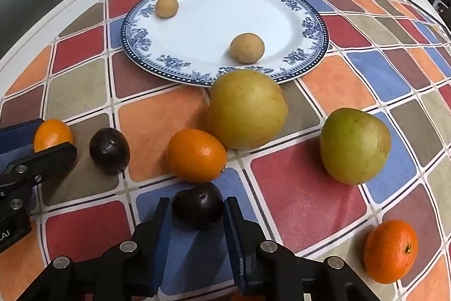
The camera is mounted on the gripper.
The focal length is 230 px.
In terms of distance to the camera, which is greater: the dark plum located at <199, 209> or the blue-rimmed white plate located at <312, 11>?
The blue-rimmed white plate.
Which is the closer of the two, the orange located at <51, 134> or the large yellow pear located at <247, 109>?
The large yellow pear.
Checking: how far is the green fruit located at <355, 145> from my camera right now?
10.3 cm.
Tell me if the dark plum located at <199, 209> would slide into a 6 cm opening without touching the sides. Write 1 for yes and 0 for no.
1
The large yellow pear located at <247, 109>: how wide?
4.5 cm.
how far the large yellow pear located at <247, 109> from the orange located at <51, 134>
13.2 cm.
